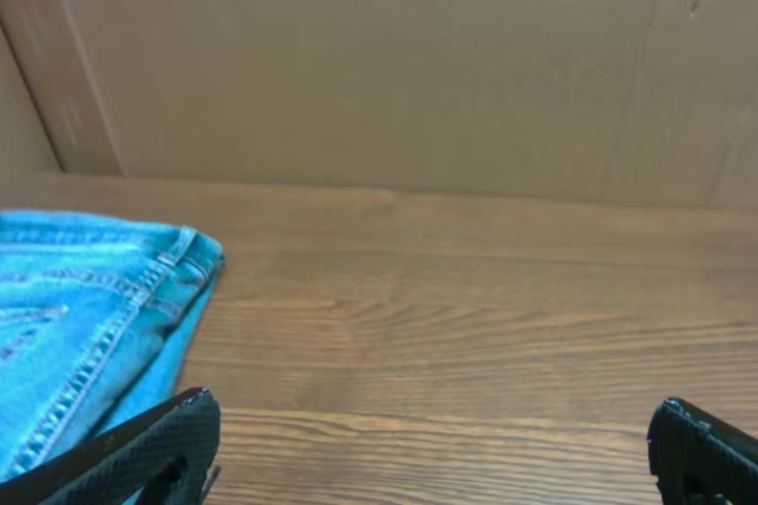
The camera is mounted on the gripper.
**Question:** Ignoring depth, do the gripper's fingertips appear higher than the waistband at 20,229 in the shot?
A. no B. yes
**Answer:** A.

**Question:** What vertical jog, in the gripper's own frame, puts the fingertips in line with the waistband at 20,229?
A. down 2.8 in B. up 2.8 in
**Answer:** A.

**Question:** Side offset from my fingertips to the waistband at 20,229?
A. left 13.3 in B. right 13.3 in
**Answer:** A.

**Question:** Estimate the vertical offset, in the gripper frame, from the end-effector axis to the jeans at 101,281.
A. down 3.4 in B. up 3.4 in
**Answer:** A.

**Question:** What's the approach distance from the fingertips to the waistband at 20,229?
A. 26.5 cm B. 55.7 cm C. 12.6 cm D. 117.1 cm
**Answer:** A.

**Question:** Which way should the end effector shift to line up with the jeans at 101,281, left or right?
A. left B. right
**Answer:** A.

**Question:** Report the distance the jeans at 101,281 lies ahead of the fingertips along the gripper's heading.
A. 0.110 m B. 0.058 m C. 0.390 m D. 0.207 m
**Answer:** D.

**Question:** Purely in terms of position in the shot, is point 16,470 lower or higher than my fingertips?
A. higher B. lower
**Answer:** B.

